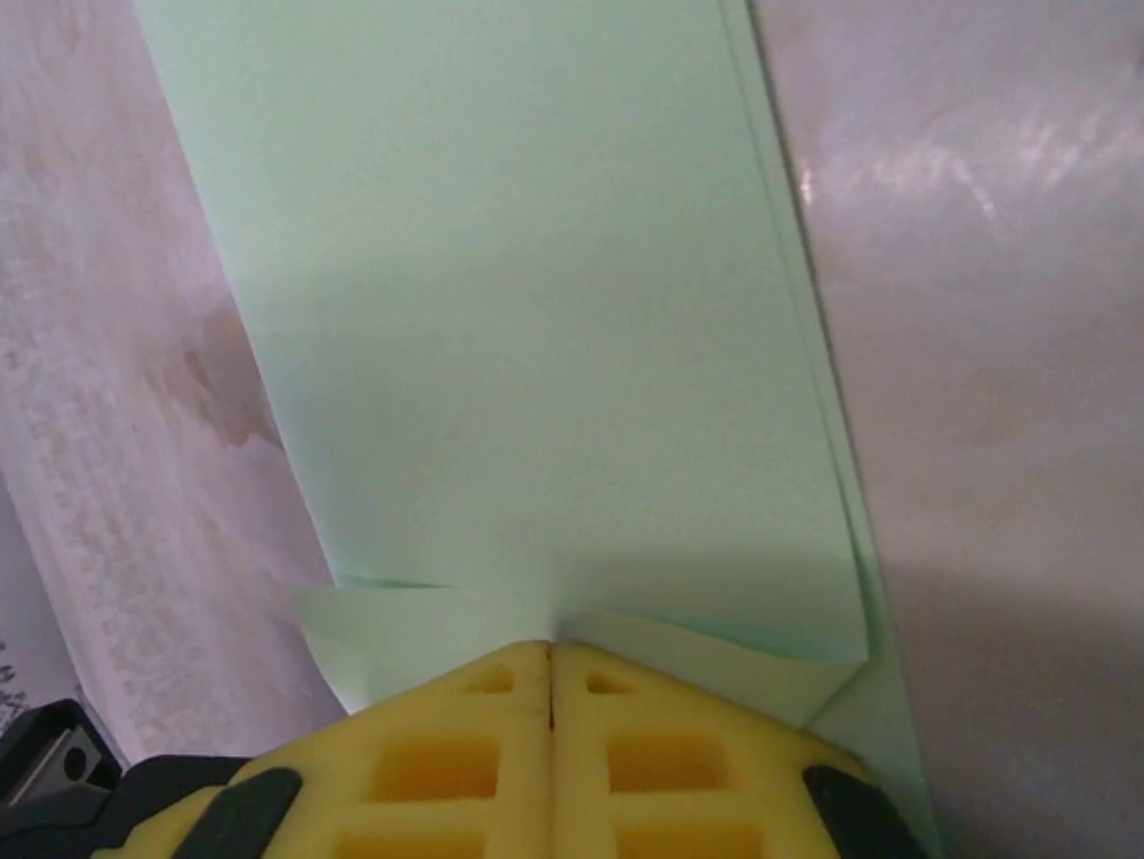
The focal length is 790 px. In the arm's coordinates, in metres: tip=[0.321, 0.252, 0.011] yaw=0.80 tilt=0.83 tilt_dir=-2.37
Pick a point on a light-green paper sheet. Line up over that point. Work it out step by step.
Light-green paper sheet: at (474, 121)
Going straight down, the gripper lands at: (563, 674)
Gap right in the picture ≈ -0.012 m
Gap up in the picture ≈ 0.062 m
Picture right, in the arm's axes = (cos(yaw), sin(yaw)) = (cos(0.80), sin(0.80)) = (0.697, 0.717)
Picture up, in the arm's axes = (-sin(yaw), cos(yaw)) = (-0.717, 0.697)
Move = gap right × picture right + gap up × picture up = -0.012 × (0.697, 0.717) + 0.062 × (-0.717, 0.697) = (-0.053, 0.035) m
Goal = tip + move = (0.321, 0.252) + (-0.053, 0.035) = (0.268, 0.287) m
Distance to move = √((-0.053)² + 0.035²) = 0.064 m
Lined up already (within 0.02 m)? 0.064 ≥ 0.02, so no
